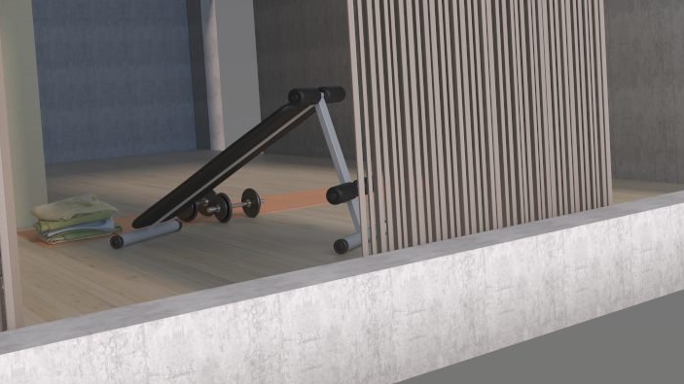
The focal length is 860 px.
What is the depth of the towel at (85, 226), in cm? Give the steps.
Edge pixels: (38, 235), (113, 222)
Real size ≈ 41.7 cm
Size in the image = √((113 - 38)² + (235 - 222)²) = 76 px
Depth = focal length × real size / size in the image = 860 × 41.7 / 76 = 471.9 cm
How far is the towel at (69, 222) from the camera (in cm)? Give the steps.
Edge pixels: (34, 226), (111, 216)
Real size ≈ 42.4 cm
Size in the image = √((111 - 34)² + (226 - 216)²) = 78 px
Depth = focal length × real size / size in the image = 860 × 42.4 / 78 = 467.5 cm
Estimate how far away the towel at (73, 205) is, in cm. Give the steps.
Edge pixels: (32, 214), (105, 201)
Real size ≈ 40.5 cm
Size in the image = √((105 - 32)² + (214 - 201)²) = 74 px
Depth = focal length × real size / size in the image = 860 × 40.5 / 74 = 470.7 cm
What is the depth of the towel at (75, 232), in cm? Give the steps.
Edge pixels: (45, 239), (119, 224)
Real size ≈ 41.7 cm
Size in the image = √((119 - 45)² + (239 - 224)²) = 76 px
Depth = focal length × real size / size in the image = 860 × 41.7 / 76 = 471.9 cm
